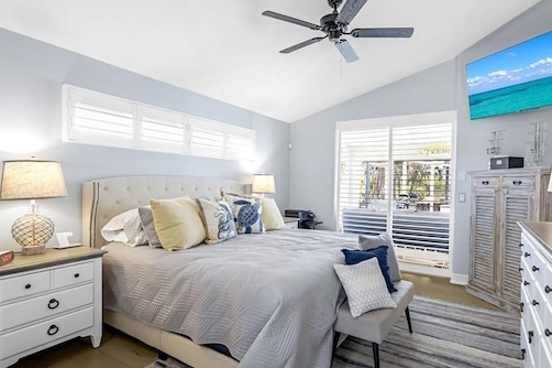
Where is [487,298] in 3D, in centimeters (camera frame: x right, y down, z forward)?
(240, 129, 327)

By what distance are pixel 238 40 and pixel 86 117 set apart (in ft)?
5.31

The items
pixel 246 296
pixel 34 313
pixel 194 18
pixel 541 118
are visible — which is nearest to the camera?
pixel 246 296

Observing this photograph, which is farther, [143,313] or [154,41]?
[154,41]

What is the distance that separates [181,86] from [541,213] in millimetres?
4108

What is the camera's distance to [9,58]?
103 inches

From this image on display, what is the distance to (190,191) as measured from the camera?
3.91 m

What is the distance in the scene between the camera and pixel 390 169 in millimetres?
4714

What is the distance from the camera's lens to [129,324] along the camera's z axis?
2.55m

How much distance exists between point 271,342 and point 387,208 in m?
3.61

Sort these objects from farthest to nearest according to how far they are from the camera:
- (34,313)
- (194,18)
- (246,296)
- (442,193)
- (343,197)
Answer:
(343,197) → (442,193) → (194,18) → (34,313) → (246,296)

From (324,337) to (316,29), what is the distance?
2309 mm

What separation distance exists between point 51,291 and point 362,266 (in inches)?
86.5

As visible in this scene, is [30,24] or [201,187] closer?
[30,24]

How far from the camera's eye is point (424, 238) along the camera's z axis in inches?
173

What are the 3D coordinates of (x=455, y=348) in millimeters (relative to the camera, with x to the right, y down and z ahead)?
(1462, 1333, 2358)

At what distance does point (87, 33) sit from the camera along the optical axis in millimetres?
2783

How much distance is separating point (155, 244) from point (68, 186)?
3.21ft

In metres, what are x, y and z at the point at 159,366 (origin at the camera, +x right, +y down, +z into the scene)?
(-0.82, 1.30, 2.27)

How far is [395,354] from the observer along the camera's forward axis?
2.30 m

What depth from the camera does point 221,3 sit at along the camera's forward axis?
271 cm

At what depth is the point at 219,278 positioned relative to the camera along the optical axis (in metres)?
2.02

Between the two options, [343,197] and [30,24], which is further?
[343,197]
